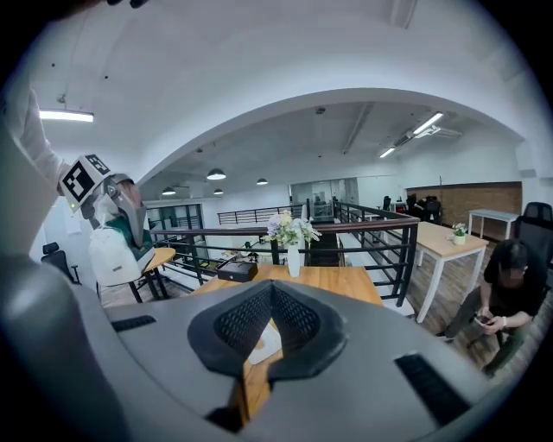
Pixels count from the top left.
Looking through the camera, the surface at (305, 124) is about 3.39 m away.
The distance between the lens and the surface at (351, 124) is 3.25 m.
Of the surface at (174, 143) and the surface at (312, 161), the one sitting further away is the surface at (312, 161).
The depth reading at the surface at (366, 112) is 2.32 m.
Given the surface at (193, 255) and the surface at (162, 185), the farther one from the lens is the surface at (162, 185).
